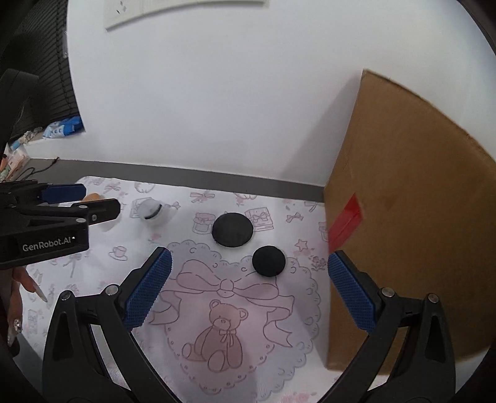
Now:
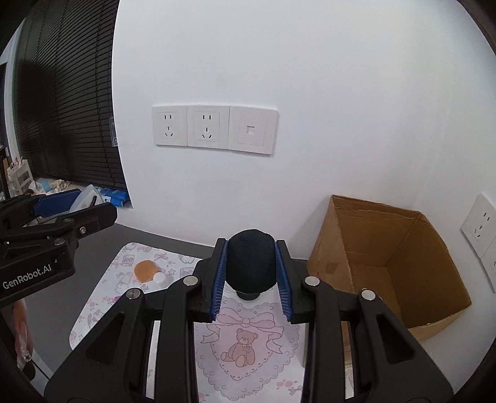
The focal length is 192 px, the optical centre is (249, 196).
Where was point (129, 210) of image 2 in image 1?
[82, 135]
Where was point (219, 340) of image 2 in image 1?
[179, 322]
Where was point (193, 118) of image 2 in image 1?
out of view
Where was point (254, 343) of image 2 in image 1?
[242, 328]
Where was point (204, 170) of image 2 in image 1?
[163, 40]
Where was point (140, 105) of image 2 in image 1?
out of view
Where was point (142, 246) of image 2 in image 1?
[94, 178]
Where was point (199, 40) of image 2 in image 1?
out of view
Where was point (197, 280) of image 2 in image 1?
on the gripper
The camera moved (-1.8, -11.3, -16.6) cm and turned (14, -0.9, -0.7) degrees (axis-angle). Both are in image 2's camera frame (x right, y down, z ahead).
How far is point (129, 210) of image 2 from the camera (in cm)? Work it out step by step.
In image 1: (82, 135)
Lens distortion: too large to triangulate
Estimated depth ≈ 50.1 cm
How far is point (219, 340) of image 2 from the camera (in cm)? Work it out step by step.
In image 1: (179, 322)
Lens distortion: too large to triangulate
Estimated depth ≈ 29.8 cm
